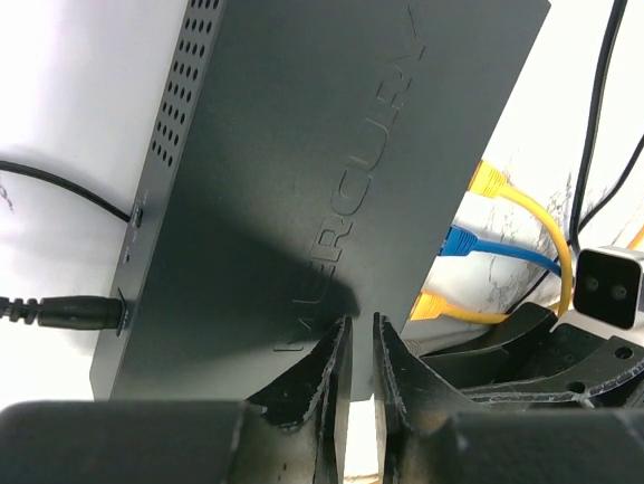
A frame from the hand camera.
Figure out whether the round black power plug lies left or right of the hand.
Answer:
The round black power plug lies to the gripper's left.
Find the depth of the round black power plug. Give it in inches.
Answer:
Seen from the camera, the round black power plug lies at a depth of 4.2 inches.
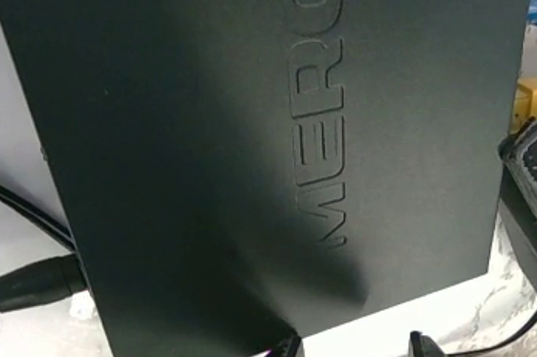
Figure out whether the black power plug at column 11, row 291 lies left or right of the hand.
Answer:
The black power plug at column 11, row 291 lies to the gripper's left.
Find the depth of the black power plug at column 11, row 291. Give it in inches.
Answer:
Seen from the camera, the black power plug at column 11, row 291 lies at a depth of 5.2 inches.
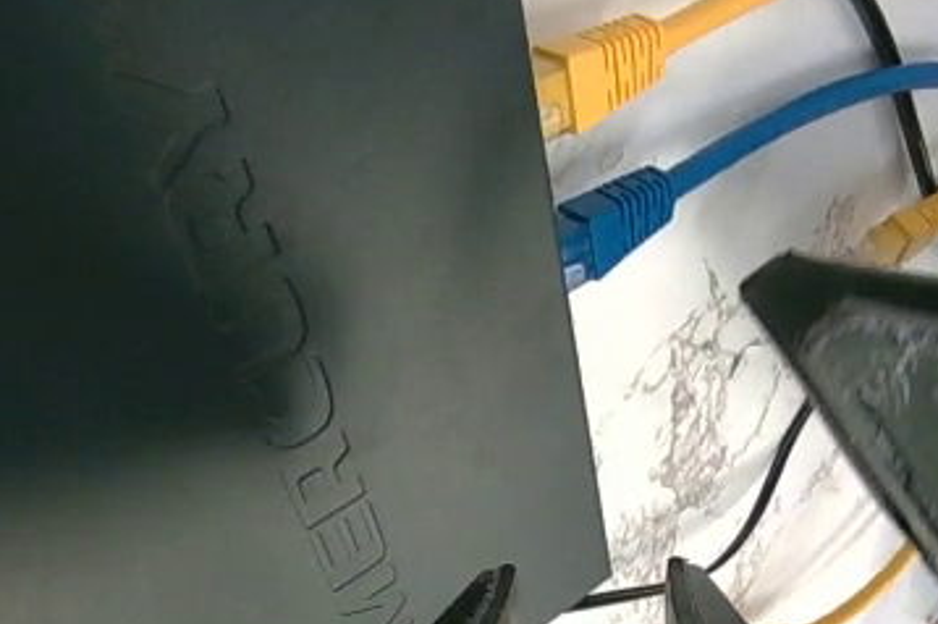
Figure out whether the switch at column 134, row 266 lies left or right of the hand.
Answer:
The switch at column 134, row 266 lies to the gripper's left.
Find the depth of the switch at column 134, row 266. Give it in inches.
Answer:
Seen from the camera, the switch at column 134, row 266 lies at a depth of 4.8 inches.
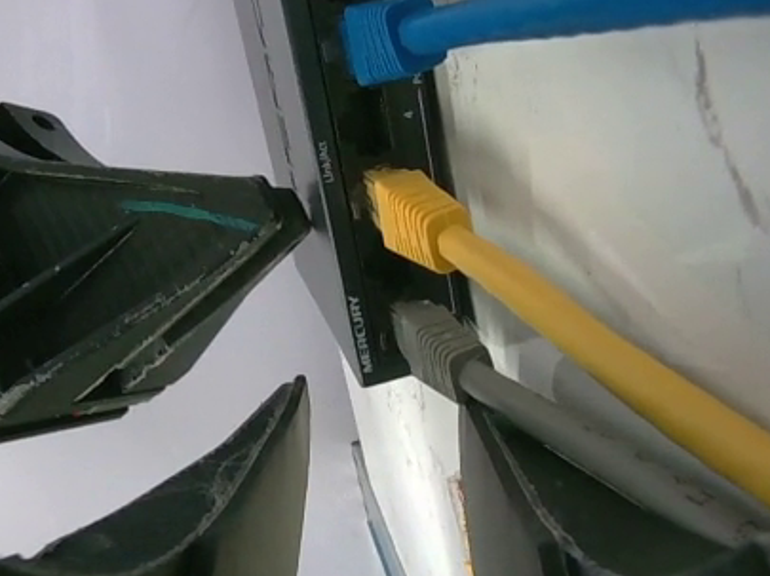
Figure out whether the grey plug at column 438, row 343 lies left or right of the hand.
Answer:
The grey plug at column 438, row 343 lies to the gripper's right.
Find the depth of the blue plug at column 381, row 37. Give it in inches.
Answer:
Seen from the camera, the blue plug at column 381, row 37 lies at a depth of 4.6 inches.
